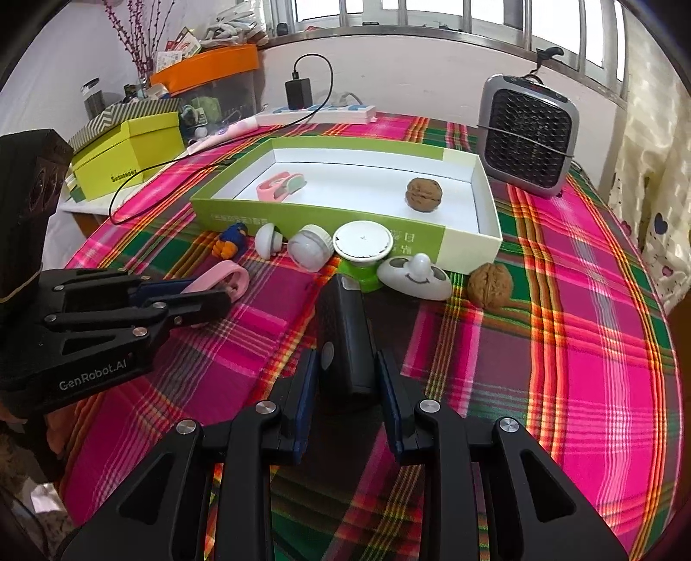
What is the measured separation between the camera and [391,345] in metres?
0.138

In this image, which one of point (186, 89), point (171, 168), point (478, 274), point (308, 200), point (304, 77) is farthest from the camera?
point (304, 77)

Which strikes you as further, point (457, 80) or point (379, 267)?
point (457, 80)

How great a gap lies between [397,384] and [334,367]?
0.091 ft

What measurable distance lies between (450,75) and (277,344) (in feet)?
2.015

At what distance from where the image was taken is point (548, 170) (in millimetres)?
203

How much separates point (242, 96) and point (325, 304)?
674 millimetres

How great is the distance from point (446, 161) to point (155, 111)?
1.747 feet

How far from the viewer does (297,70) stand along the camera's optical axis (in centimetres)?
49.2

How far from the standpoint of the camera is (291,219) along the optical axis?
17.4cm

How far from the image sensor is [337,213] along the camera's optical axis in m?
0.160

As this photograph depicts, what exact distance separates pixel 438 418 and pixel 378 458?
49 mm

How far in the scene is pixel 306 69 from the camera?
0.487 metres

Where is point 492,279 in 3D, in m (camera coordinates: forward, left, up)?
(0.135, -0.085, 0.005)

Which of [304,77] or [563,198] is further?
[304,77]

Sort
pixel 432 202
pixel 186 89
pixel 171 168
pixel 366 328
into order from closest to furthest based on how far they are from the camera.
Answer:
pixel 366 328 < pixel 432 202 < pixel 171 168 < pixel 186 89

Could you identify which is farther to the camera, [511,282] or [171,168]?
[171,168]

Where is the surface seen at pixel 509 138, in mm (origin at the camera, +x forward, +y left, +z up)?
(211, -179, 163)

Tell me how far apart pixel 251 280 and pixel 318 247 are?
5.4 centimetres

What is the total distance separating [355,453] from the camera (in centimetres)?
10.4

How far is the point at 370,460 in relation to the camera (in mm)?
101

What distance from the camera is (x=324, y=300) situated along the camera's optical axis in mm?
128

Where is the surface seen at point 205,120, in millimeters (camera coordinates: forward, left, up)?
(475, 328, 402)
